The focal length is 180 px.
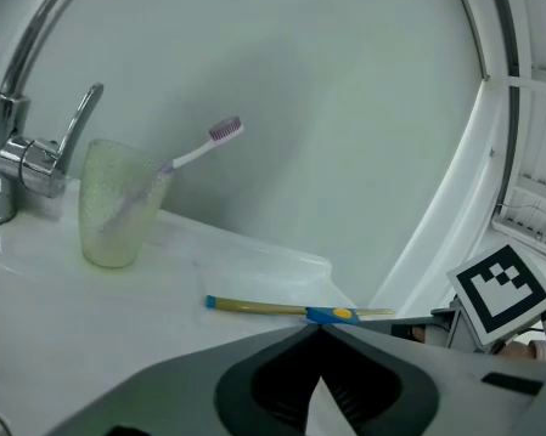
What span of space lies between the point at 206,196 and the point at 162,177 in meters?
0.197

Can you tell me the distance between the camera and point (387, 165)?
0.536 meters

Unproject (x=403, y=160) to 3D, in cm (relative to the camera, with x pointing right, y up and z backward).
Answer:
(47.0, 22.8, -56.3)

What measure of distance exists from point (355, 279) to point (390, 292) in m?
0.369

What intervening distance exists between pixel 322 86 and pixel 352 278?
0.695 m

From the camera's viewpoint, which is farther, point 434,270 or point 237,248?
point 434,270

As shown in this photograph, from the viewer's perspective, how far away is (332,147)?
1.420 feet

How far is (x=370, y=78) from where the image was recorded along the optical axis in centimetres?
39.5

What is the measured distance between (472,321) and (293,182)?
1.312 feet

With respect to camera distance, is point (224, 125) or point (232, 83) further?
point (232, 83)

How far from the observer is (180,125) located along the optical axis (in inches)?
11.84

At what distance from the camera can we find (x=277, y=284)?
31.4 centimetres

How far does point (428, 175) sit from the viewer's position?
2.233ft

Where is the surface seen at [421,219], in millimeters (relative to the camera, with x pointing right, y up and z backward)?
(815, 11, -811)

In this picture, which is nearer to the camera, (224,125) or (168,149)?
(224,125)

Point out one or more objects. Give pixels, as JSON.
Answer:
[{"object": "blade", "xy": [294, 311]}]

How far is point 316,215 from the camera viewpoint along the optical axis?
1.607 ft

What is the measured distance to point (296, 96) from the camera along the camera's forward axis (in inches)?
14.00
